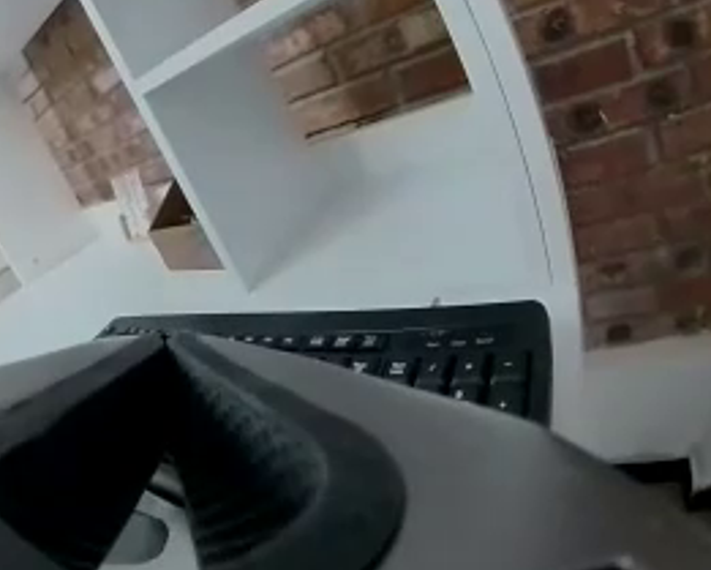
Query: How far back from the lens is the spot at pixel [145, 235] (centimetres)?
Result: Roughly 72.3cm.
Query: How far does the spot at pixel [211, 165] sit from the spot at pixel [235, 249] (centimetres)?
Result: My estimate is 8.9cm.
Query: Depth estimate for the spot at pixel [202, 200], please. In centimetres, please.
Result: It's about 37.0cm away.
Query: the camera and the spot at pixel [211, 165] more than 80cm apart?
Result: nope
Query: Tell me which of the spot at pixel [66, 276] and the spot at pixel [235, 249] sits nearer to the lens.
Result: Closer: the spot at pixel [235, 249]
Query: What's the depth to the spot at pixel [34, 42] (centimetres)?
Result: Estimated at 63.6cm.
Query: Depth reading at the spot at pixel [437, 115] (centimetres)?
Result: Looks like 47.3cm.
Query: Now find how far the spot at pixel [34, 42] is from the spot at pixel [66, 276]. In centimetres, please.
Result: I get 58.4cm.
